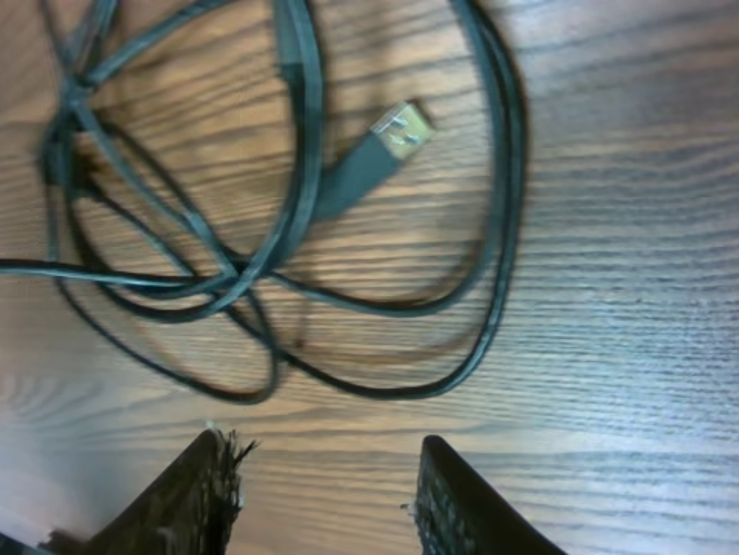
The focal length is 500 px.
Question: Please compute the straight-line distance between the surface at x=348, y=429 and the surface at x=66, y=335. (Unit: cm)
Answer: 19.8 cm

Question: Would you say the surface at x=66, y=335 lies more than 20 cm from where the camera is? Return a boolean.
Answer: True

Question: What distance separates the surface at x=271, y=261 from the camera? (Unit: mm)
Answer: 193 mm

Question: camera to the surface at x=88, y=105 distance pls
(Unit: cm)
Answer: 20.0 cm

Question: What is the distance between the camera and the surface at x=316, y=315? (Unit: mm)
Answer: 201 mm

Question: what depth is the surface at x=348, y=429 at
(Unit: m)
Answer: 0.224 m

